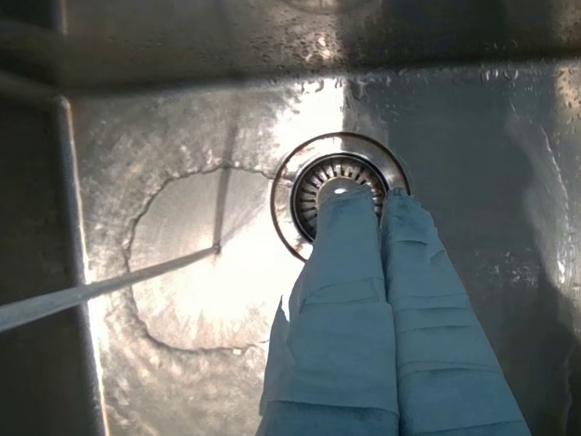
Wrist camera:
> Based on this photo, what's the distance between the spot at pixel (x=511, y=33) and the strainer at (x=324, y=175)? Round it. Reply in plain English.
7 inches
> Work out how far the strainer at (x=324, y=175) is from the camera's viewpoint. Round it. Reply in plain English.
I'd say 17 inches.
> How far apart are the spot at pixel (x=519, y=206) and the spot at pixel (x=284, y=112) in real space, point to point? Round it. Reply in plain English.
It's about 8 inches.
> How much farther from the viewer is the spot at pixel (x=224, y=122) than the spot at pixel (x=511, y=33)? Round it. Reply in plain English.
Around 4 inches deeper.
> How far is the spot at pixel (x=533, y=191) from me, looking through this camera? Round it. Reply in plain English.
It's roughly 15 inches from the lens.
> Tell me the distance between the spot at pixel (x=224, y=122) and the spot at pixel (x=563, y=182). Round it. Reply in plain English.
Approximately 11 inches.
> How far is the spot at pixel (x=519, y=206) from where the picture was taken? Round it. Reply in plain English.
Close to 16 inches.
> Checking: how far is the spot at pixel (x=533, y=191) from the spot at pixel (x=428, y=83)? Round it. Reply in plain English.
That's roughly 5 inches.
